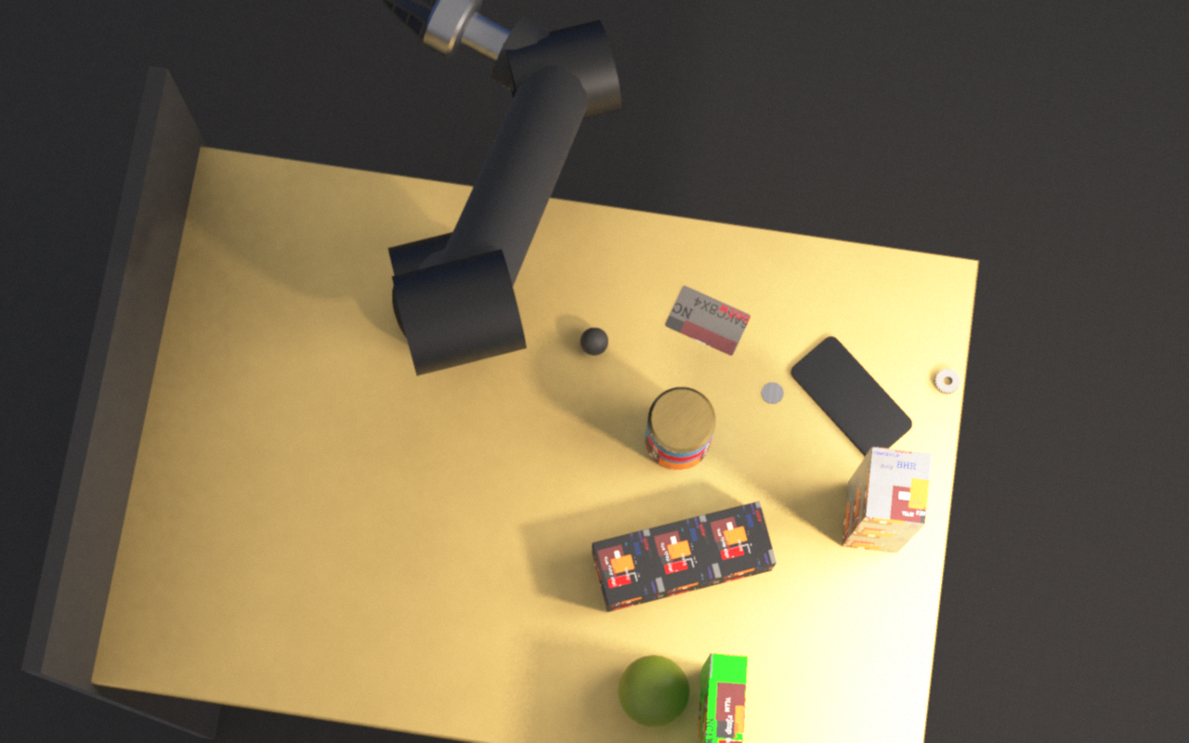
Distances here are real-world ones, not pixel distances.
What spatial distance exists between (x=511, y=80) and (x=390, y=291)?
0.922ft

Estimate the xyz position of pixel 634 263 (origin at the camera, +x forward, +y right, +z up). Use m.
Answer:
(2.484, 0.047, 0.125)

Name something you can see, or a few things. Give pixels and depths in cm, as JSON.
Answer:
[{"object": "can", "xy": [679, 428], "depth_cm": 232.7}, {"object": "coin", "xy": [772, 393], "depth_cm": 244.7}]

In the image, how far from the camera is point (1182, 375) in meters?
3.322

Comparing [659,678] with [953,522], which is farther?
[953,522]

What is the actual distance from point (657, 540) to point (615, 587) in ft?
0.224

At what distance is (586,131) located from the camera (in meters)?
3.406

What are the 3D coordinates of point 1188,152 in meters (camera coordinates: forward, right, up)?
(3.406, 0.942, 0.347)

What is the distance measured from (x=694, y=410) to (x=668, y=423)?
3.2 centimetres

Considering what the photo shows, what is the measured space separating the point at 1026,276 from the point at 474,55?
37.08 inches

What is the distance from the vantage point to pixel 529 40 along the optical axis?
239.7cm

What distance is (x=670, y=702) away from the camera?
7.554 ft

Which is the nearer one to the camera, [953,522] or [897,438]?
[897,438]

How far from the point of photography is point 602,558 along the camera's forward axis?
2.337m

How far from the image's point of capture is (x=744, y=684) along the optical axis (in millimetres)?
2216

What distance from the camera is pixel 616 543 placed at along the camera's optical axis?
234.1 centimetres

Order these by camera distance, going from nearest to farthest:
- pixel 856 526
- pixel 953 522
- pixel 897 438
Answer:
1. pixel 856 526
2. pixel 897 438
3. pixel 953 522

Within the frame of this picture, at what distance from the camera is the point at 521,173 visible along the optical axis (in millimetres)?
2248
